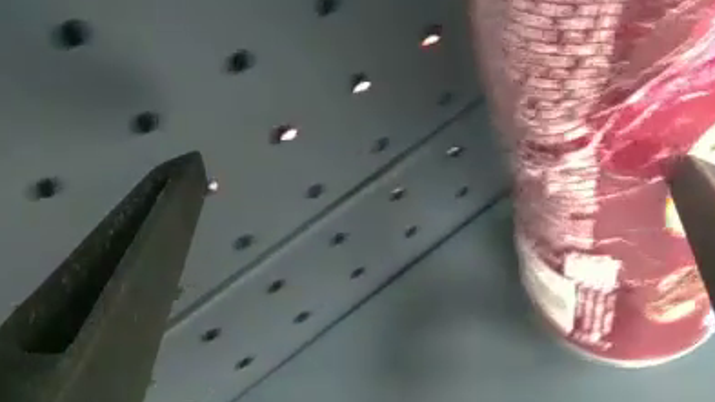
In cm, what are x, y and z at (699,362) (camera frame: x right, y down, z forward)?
(10.5, 5.0, 17.7)

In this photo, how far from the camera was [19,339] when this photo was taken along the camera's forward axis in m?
0.08

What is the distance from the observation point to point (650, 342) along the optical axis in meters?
0.17

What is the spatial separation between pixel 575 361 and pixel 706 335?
40 millimetres

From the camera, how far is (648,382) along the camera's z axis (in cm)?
17.7

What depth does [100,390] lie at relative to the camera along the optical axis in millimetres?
84

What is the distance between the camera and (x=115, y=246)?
3.85 inches

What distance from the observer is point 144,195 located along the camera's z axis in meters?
0.11

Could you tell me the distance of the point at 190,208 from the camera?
120mm

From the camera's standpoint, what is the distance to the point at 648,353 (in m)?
0.17

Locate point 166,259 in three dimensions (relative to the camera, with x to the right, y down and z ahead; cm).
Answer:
(-3.4, 1.0, 10.8)

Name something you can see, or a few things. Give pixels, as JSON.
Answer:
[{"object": "can", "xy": [644, 115]}]
